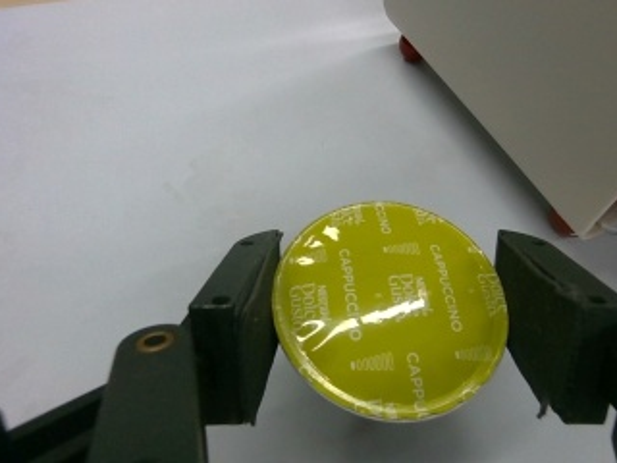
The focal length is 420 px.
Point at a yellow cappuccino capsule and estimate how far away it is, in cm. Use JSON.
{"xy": [390, 299], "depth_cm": 8.8}
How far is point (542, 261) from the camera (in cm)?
8.5
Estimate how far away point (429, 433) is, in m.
0.123
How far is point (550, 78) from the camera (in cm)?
13.5
